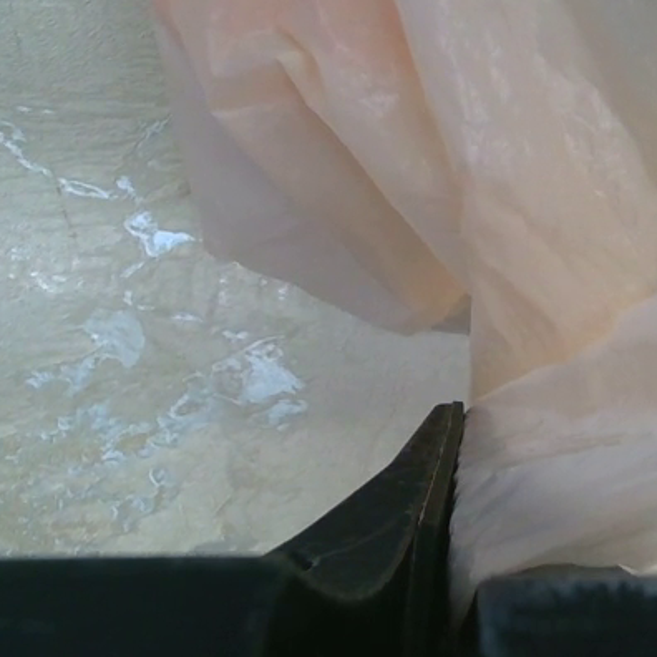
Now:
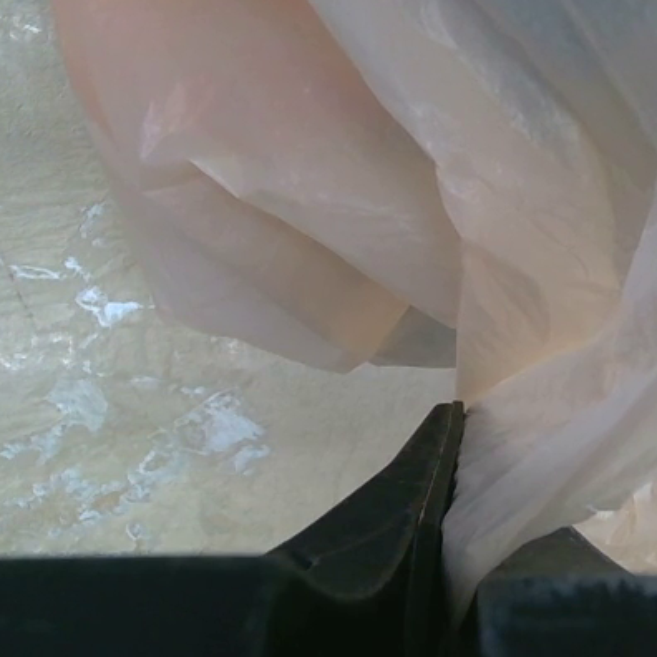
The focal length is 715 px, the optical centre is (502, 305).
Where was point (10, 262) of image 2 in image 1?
[59, 175]
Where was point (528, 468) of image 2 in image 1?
moved
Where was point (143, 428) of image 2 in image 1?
[179, 370]
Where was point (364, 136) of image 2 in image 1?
hidden
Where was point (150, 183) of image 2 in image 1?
[218, 104]
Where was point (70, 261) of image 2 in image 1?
[123, 181]
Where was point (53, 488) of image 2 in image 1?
[79, 423]
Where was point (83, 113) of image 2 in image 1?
[155, 18]
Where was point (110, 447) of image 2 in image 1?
[142, 386]
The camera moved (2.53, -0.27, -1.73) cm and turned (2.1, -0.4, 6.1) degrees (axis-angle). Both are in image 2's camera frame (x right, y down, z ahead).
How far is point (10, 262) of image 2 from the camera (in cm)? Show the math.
In image 1: (59, 175)
Lens distortion: small
Corrected for the turn = (59, 175) rotated by (-2.1, 0.4, -6.1) degrees = (58, 249)
Parallax in x = 58 - 10 = 48 px
Pixels from centre = 58 - 502 = -444 px
Depth = (focal length × move right - pixels from centre × move ahead) / parallax = (715 × 2.53 - (-444) × (-1.73)) / 48 = (1808.95 - 768.12) / 48 = 1040.83 / 48 = 21.7 cm
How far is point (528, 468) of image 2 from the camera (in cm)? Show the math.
In image 1: it moved, so can't triangulate
Depth ≈ 10.1 cm
